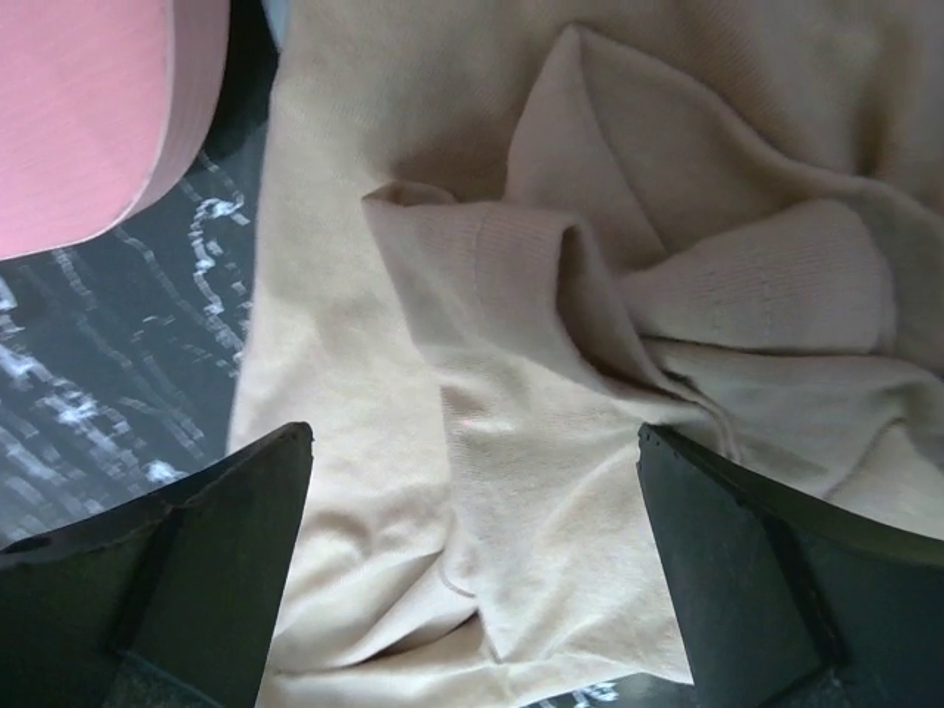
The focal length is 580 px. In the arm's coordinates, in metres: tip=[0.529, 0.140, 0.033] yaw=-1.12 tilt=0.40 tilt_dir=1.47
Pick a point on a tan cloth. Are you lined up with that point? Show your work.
Tan cloth: pixel (702, 251)
Going straight down, the gripper lands at: (476, 425)
Gap right in the picture ≈ 0.045 m
Gap up in the picture ≈ 0.056 m
Picture right, in the arm's axes = (cos(yaw), sin(yaw)) = (cos(-1.12), sin(-1.12)) = (0.436, -0.900)
Picture up, in the arm's axes = (-sin(yaw), cos(yaw)) = (0.900, 0.436)
Move = gap right * picture right + gap up * picture up = 0.045 * (0.436, -0.900) + 0.056 * (0.900, 0.436) = (0.070, -0.016) m
Goal = tip + move = (0.529, 0.140) + (0.070, -0.016) = (0.599, 0.124) m
Length of the move = sqrt(0.070^2 + (-0.016)^2) = 0.072 m
Lined up (within 0.02 m)? 0.072 >= 0.02, so no
